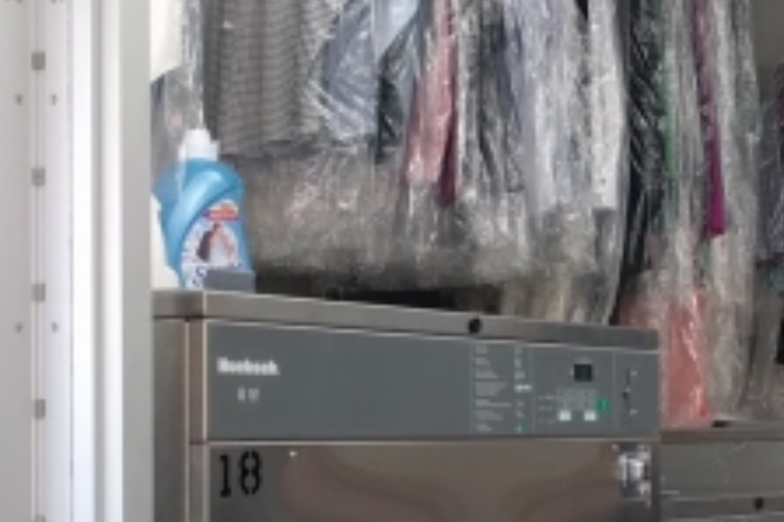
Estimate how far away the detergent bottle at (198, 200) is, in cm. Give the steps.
Edges: (192, 129), (210, 287)
Physical span ~ 19.5 cm
Span in the image = sqrt((210 - 192)**2 + (287 - 129)**2) = 159 px
Focal length ~ 1790 px
Depth = focal length * physical span / span in the image = 1790 * 19.5 / 159 = 219.5 cm
